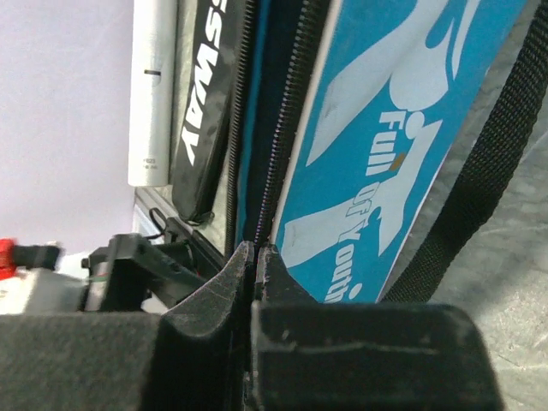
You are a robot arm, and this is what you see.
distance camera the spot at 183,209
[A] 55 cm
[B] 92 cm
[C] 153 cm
[A] 55 cm
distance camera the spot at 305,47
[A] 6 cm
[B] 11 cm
[B] 11 cm
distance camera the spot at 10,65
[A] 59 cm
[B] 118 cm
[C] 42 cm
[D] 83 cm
[A] 59 cm
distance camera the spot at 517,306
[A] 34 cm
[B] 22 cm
[B] 22 cm
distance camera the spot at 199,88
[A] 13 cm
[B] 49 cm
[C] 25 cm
[B] 49 cm
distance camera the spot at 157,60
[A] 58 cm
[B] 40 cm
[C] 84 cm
[A] 58 cm
